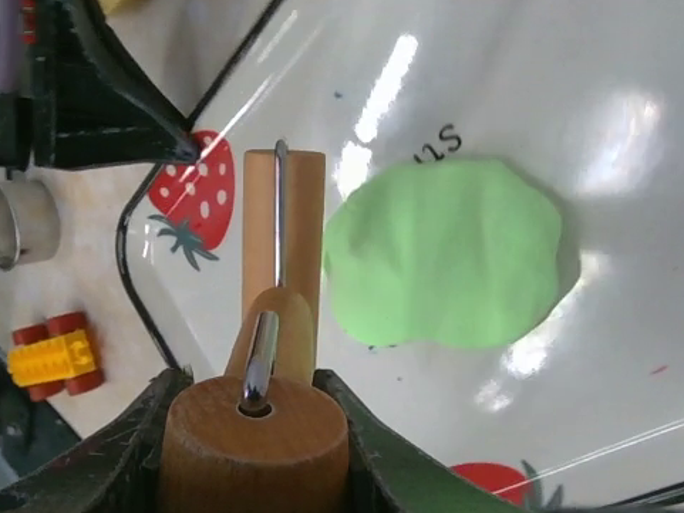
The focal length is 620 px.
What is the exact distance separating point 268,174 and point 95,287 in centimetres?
28.6

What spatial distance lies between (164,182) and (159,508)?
337mm

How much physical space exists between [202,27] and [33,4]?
116 mm

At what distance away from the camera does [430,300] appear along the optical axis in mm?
287

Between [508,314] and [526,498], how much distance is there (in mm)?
86

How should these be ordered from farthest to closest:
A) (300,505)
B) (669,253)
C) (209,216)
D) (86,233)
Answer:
(86,233)
(209,216)
(669,253)
(300,505)

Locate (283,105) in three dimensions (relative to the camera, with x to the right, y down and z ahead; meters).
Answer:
(-0.031, -0.077, 0.319)

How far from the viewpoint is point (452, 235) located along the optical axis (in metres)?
0.276

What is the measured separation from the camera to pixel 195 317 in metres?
0.384

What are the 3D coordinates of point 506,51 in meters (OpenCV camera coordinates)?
(0.064, -0.080, 0.255)

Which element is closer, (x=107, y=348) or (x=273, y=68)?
(x=273, y=68)

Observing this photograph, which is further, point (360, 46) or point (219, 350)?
point (219, 350)

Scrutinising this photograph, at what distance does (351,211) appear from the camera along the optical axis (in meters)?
0.292

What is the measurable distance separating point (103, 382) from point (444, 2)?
36.5 centimetres

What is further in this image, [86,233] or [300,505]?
[86,233]

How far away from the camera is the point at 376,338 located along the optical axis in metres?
0.310

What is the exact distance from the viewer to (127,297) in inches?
16.78

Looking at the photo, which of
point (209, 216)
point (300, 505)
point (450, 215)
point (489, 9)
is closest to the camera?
point (300, 505)

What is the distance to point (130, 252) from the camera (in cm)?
41.0

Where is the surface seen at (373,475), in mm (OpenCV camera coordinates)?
(4, 30, 83)

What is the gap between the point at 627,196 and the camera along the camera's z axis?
0.240 meters

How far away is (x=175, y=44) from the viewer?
14.02 inches

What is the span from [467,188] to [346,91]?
7.5 cm
